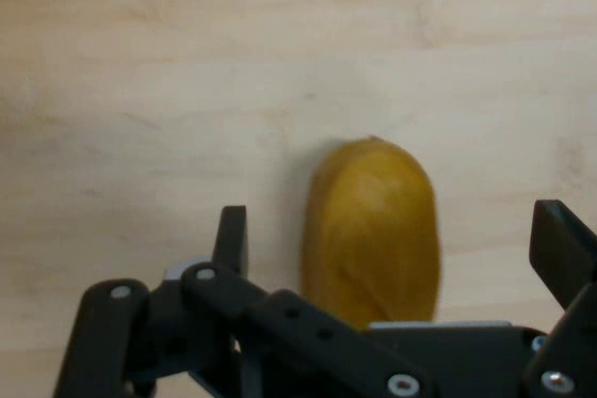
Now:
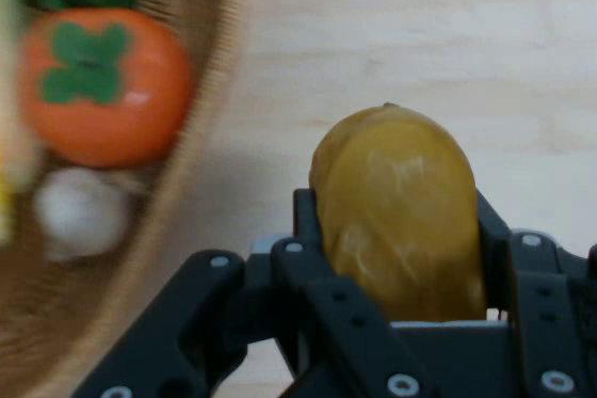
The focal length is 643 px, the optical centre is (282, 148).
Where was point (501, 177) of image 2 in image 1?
[368, 83]
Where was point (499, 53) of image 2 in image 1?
out of view
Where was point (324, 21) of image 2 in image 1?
out of view
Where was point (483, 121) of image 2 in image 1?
[347, 13]
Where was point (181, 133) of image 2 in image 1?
out of view
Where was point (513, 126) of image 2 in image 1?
[383, 19]
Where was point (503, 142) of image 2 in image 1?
[371, 39]
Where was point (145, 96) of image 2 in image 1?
out of view
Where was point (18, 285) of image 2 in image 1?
out of view
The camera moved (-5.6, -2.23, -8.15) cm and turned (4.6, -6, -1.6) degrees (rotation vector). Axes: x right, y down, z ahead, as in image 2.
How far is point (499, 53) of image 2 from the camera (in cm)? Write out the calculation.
In image 1: out of view, so can't triangulate
Estimated depth ≈ 39.9 cm
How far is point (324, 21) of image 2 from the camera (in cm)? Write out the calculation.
In image 1: out of view, so can't triangulate
Estimated depth ≈ 40.7 cm
